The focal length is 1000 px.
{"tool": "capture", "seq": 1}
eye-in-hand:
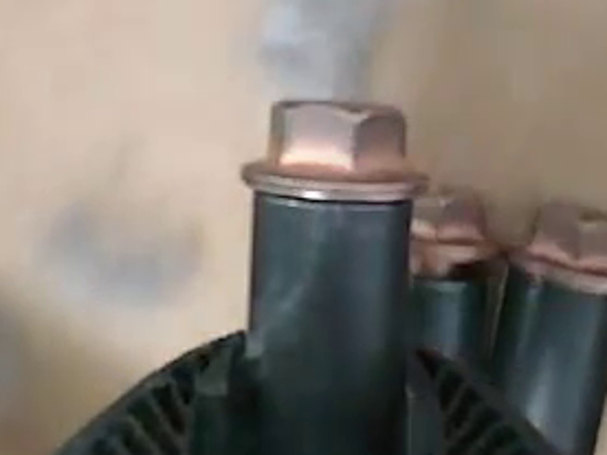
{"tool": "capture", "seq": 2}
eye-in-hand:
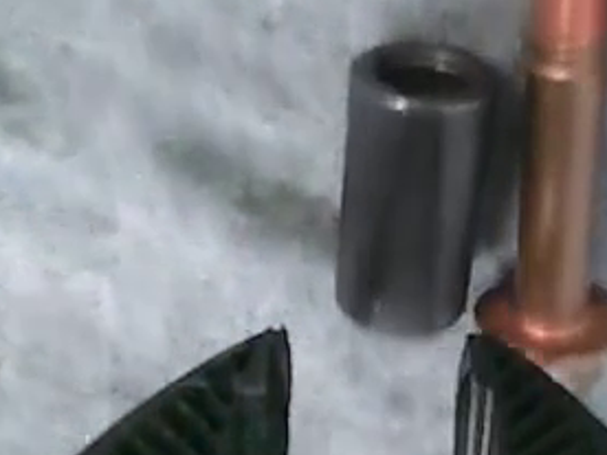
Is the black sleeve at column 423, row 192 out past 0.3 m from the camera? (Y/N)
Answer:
N.
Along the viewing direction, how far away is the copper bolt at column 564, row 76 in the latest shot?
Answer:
Looks like 0.120 m.
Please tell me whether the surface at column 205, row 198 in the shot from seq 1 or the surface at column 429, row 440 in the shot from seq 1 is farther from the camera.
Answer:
The surface at column 205, row 198 in the shot from seq 1 is the farther one.
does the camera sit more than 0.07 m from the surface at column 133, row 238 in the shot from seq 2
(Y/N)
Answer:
Y.
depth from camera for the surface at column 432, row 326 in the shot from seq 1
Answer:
Somewhere near 0.154 m.
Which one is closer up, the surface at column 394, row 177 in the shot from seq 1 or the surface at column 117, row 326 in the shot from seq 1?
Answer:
Pretty sure it's the surface at column 394, row 177 in the shot from seq 1.
